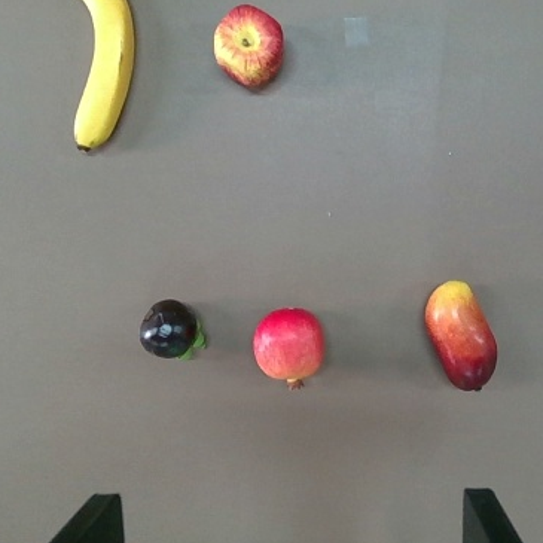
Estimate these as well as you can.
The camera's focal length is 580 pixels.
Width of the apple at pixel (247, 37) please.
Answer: roughly 0.069 m
